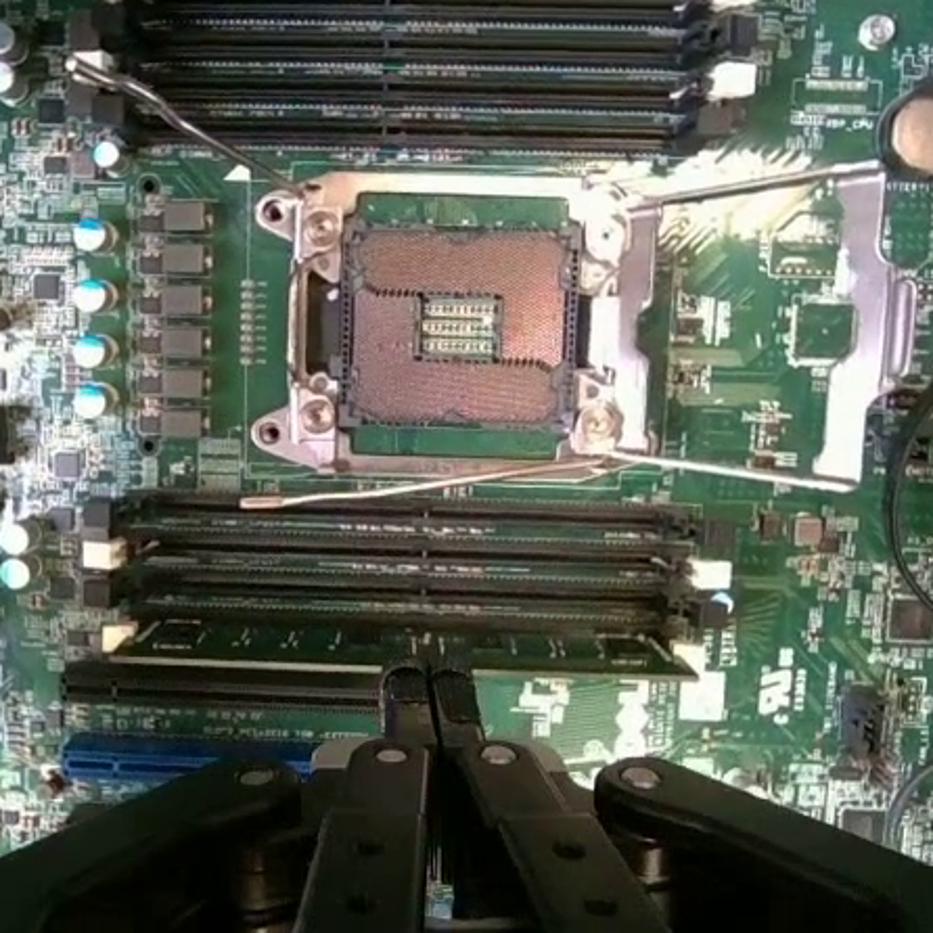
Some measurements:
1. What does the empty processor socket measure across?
5.6 cm
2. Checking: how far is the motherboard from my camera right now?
20.5 cm
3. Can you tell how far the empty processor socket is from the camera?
20.7 cm
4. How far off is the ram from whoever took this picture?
20.2 cm
